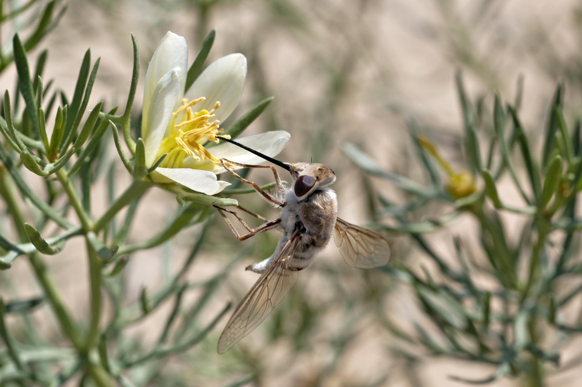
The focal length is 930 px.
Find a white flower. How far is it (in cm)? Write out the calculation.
Location: (195, 117)
Endpoints: (168, 31), (218, 191)
Apparent span = √((218 - 168)² + (191 - 31)²) = 168 px
True span ≈ 1.8 cm
Distance = focal length × true span / apparent span = 930 × 1.8 / 168 = 10.0 cm
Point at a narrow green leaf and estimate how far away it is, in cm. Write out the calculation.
Location: (504, 145)
Endpoints: (496, 94), (526, 202)
Apparent span = √((526 - 496)² + (202 - 94)²) = 112 px
True span ≈ 1.5 cm
Distance = focal length × true span / apparent span = 930 × 1.5 / 112 = 12.5 cm
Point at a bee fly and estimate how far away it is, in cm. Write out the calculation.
Location: (296, 238)
Endpoints: (223, 352), (334, 174)
Apparent span = √((334 - 223)² + (352 - 174)²) = 210 px
True span ≈ 2.6 cm
Distance = focal length × true span / apparent span = 930 × 2.6 / 210 = 11.5 cm
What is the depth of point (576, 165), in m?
0.12
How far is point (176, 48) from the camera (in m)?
0.10
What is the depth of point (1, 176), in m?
0.11
